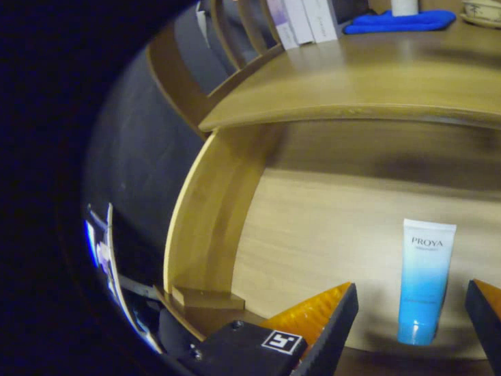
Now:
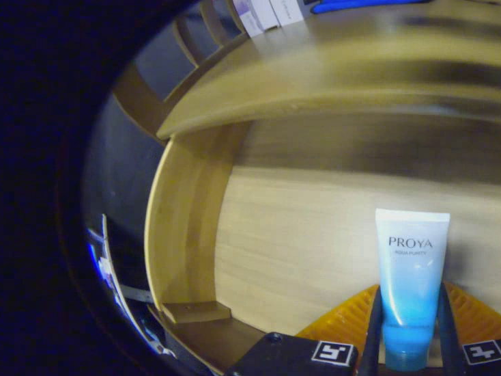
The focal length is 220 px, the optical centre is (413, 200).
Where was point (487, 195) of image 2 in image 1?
[494, 199]
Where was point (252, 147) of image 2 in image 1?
[285, 152]
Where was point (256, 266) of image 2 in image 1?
[277, 259]
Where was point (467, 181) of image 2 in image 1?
[476, 187]
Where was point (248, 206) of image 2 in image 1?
[275, 204]
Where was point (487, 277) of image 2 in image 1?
[496, 274]
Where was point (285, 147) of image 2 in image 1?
[314, 154]
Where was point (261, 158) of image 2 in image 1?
[292, 163]
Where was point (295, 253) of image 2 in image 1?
[318, 247]
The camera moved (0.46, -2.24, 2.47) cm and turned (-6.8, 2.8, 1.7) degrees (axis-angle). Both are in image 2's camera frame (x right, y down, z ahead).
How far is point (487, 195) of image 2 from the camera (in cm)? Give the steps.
Same point in image 1: (494, 199)
Lens distortion: small
Without the rotation = (494, 199) rotated by (6.8, -2.8, -1.7) degrees = (482, 171)
Shift in y = 171 − 195 = -24 px
Pixels from centre = 171 − 200 = -29 px
Depth = (focal length × move down − pixels from centre × move ahead) / shift = (220 × (-2.24) − (-29) × 2.47) / (-24) = (-492.8 − (-71.63)) / (-24) = -421.17 / (-24) = 17.5 cm
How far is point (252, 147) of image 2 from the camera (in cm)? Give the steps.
Same point in image 1: (285, 152)
Lens distortion: too large to triangulate
Depth by eye ≈ 20.2 cm
